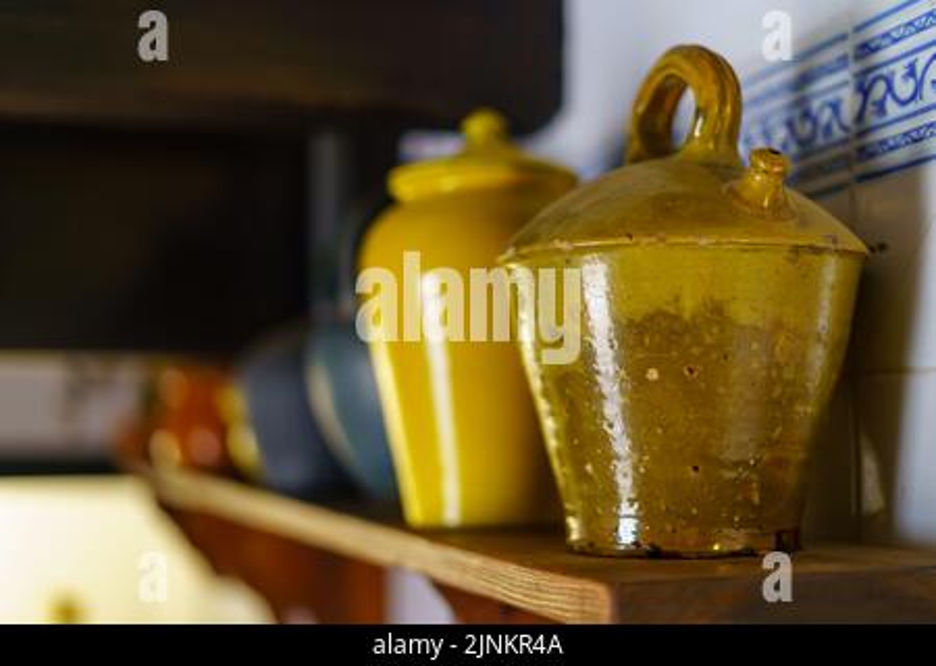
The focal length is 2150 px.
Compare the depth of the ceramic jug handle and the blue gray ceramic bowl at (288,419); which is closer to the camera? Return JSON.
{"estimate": "ceramic jug handle"}
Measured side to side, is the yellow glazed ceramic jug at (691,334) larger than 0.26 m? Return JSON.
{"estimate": false}
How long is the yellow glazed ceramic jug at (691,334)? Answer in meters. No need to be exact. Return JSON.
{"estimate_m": 0.3}
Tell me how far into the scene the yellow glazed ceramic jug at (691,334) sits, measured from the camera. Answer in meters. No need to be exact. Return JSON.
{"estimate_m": 1.3}
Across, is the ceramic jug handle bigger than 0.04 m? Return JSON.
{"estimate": true}
